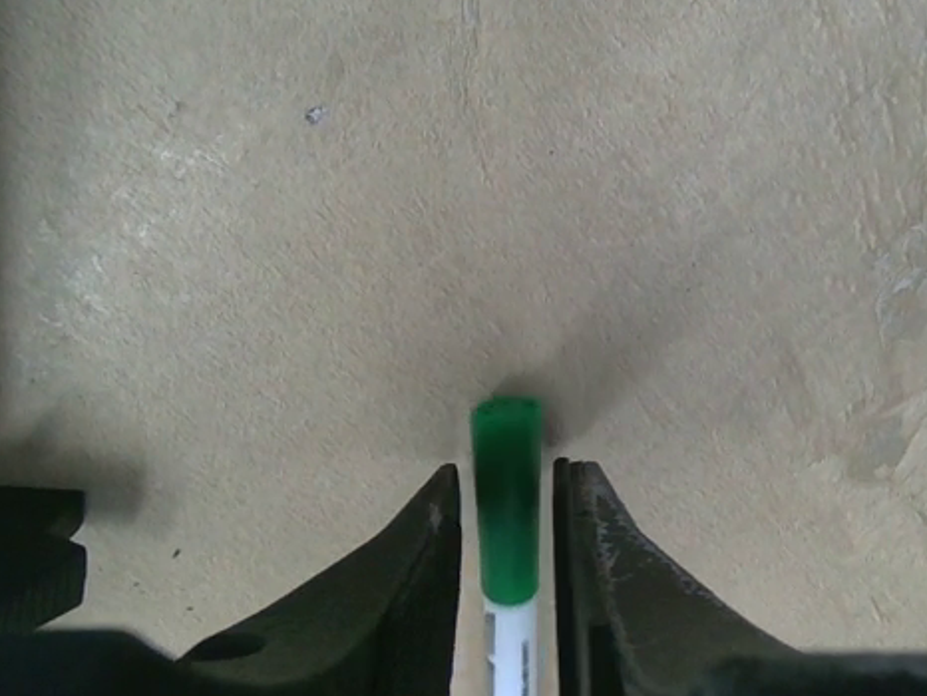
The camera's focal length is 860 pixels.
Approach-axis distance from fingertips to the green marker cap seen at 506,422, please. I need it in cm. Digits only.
0.8
